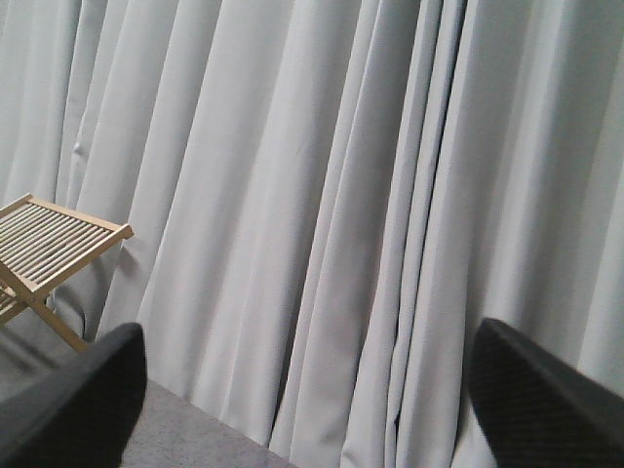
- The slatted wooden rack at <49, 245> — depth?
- 95.2 centimetres
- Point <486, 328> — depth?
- 11.0 centimetres
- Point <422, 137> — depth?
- 64.3 centimetres
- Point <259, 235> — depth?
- 78.9 centimetres
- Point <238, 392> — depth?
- 78.3 centimetres
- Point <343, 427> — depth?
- 69.2 centimetres
